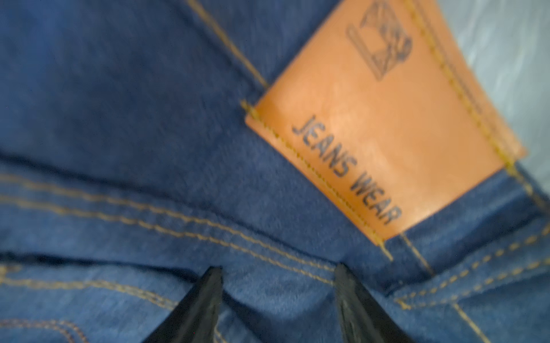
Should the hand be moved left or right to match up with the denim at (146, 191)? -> left
